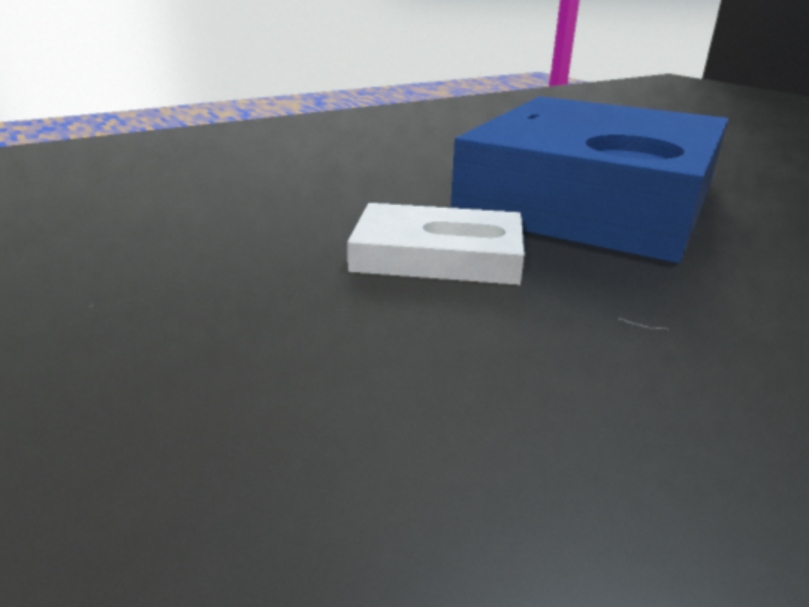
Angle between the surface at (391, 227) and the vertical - 90°
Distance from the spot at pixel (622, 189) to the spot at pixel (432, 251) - 0.086 m
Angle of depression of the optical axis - 29°
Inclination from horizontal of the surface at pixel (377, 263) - 90°
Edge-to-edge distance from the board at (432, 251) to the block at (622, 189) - 0.012 m
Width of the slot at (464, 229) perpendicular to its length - 0.015 m
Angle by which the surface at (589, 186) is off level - 90°
